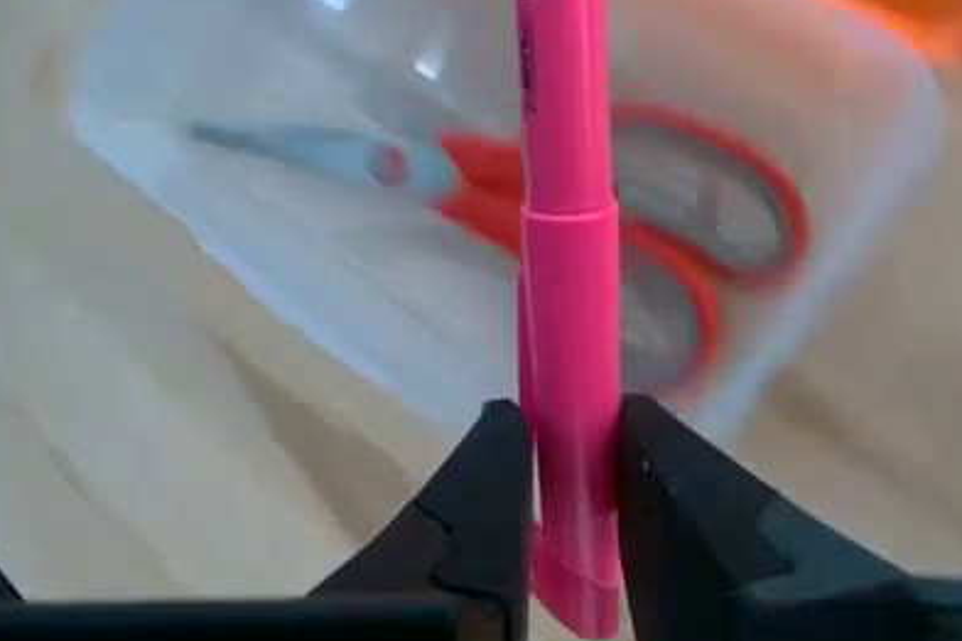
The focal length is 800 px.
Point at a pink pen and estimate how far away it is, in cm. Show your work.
Location: (560, 74)
Endpoints: (518, 246), (618, 244)
Size in the image = √((618 − 518)² + (246 − 244)²) = 100 px
Physical size ≈ 1.2 cm
Depth = focal length × physical size ÷ size in the image = 800 × 1.2 ÷ 100 = 9.6 cm
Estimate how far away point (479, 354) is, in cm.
23.2
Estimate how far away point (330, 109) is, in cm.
25.2
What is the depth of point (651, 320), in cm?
21.7
